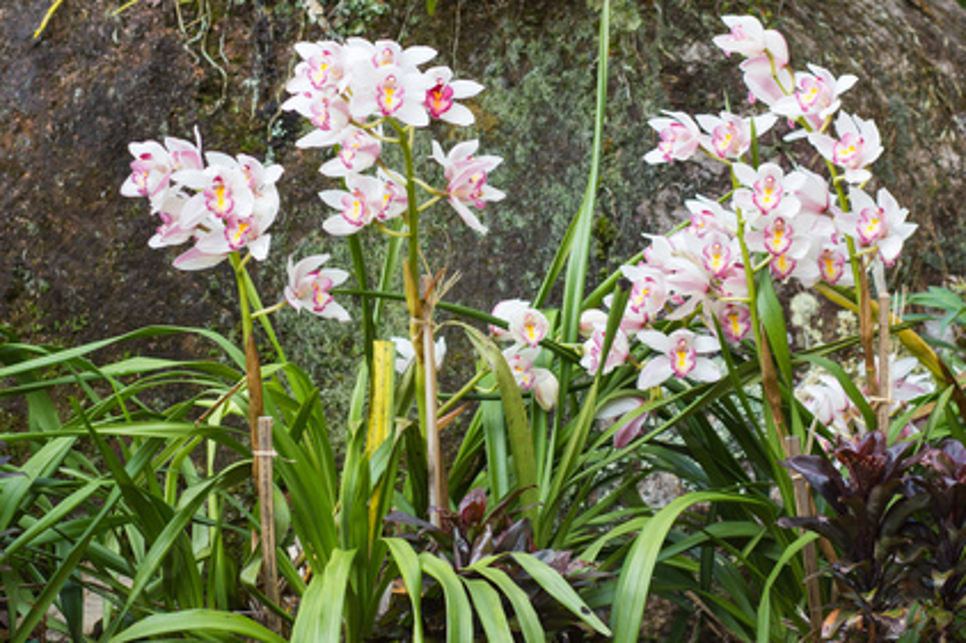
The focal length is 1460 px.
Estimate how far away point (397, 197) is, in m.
1.36
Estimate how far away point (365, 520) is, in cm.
136.0
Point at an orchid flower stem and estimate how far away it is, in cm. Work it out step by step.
Location: (422, 326)
Endpoints: (394, 120), (440, 518)
Size in the image = √((440 − 394)² + (518 − 120)²) = 401 px
Real size ≈ 37.9 cm
Depth = focal length × real size / size in the image = 1460 × 37.9 / 401 = 138.0 cm
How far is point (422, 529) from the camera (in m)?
1.35
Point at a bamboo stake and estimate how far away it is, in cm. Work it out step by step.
Location: (266, 520)
Endpoints: (262, 417), (275, 632)
Size in the image = √((275 − 262)² + (632 − 417)²) = 215 px
Real size ≈ 19.5 cm
Depth = focal length × real size / size in the image = 1460 × 19.5 / 215 = 132.4 cm
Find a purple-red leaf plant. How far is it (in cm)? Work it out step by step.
Location: (864, 525)
Endpoints: (854, 440), (877, 637)
Size in the image = √((877 − 854)² + (637 − 440)²) = 198 px
Real size ≈ 18.0 cm
Depth = focal length × real size / size in the image = 1460 × 18.0 / 198 = 132.7 cm
